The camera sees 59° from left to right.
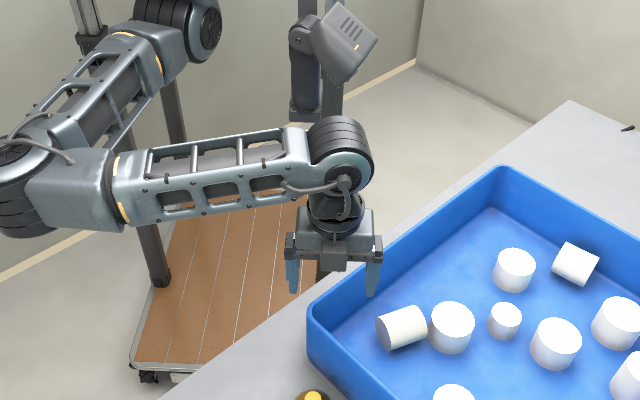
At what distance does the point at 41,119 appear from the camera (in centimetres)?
67.3

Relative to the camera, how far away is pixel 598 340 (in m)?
0.932

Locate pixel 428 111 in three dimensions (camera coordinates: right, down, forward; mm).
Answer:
(521, -425, 2719)

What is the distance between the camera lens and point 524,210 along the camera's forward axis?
110.0 centimetres

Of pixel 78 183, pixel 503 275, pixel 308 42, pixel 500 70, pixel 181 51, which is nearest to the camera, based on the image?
pixel 78 183

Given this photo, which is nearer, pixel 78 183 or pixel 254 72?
pixel 78 183

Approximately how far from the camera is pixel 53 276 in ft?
6.438

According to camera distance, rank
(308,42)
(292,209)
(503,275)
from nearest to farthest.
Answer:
1. (308,42)
2. (503,275)
3. (292,209)

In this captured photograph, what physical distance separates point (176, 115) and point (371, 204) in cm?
84.5

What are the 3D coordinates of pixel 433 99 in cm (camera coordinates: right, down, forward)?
(56.0, -49.5, 279.4)

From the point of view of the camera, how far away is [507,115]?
270.6 centimetres

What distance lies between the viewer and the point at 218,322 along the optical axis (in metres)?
1.674

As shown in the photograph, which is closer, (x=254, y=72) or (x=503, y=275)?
(x=503, y=275)

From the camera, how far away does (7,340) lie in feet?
5.831

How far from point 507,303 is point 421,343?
0.158 meters

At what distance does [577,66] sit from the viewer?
2.364m

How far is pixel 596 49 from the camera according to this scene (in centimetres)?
227.1

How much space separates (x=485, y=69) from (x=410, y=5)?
1.607 feet

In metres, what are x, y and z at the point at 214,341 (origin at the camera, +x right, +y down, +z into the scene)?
(-0.303, 0.406, 1.627)

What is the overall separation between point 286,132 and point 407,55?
100.41 inches

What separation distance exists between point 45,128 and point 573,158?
1.097 meters

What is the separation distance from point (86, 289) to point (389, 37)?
1.826 metres

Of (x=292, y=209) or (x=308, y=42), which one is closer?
(x=308, y=42)
